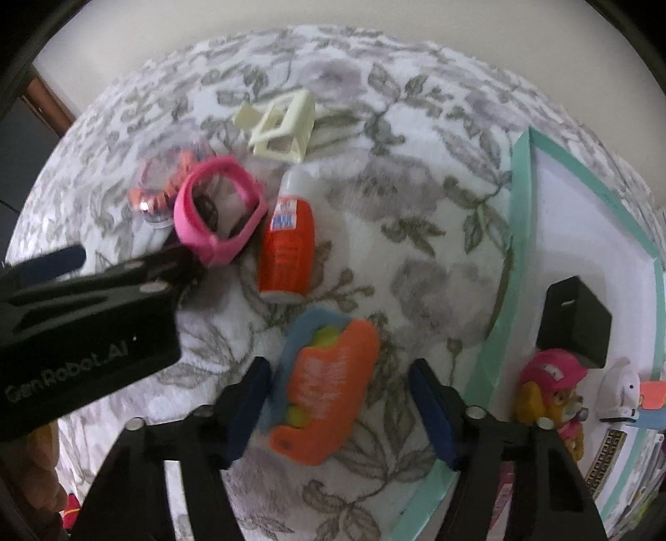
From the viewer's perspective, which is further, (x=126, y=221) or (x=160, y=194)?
(x=126, y=221)

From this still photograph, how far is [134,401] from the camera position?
12.0 centimetres

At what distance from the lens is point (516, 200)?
0.128 meters

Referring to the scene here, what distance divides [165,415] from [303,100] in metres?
0.215

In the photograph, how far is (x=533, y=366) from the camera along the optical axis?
0.317 feet

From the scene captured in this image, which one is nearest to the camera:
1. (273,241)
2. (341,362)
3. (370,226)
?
(341,362)

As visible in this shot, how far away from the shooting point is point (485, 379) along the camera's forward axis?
0.330 feet

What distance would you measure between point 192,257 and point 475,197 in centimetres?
16.8

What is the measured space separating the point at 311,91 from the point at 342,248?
15.5cm

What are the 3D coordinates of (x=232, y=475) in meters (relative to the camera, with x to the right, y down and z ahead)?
(-0.060, 0.104, 0.110)

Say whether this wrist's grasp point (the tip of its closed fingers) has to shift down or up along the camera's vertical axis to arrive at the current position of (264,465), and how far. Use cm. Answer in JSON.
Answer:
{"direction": "down", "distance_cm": 5.6}

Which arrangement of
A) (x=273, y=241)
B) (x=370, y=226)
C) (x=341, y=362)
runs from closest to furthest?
(x=341, y=362)
(x=273, y=241)
(x=370, y=226)

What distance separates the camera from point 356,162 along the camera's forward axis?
149 millimetres

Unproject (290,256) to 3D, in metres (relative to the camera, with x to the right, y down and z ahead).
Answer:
(-0.022, -0.017, 0.117)

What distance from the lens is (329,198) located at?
14.4 cm

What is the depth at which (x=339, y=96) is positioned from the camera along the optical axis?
0.545 ft

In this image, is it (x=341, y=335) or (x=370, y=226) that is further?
(x=370, y=226)

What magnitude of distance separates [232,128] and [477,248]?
202 millimetres

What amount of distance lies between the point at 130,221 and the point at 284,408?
0.186 metres

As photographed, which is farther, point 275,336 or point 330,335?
point 275,336

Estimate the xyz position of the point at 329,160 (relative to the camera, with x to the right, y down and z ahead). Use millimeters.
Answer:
(-5, -86, 150)

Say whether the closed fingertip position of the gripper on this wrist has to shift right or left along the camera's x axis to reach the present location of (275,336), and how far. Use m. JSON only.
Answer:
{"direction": "left", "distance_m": 0.033}

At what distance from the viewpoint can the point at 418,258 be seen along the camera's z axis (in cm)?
13.3

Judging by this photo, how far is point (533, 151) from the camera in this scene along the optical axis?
0.451 feet

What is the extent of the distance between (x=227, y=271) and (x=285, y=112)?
0.363 feet

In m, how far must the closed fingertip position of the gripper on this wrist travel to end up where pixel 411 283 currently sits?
0.056

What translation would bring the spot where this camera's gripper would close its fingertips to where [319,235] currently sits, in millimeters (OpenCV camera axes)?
(-11, -68, 9)
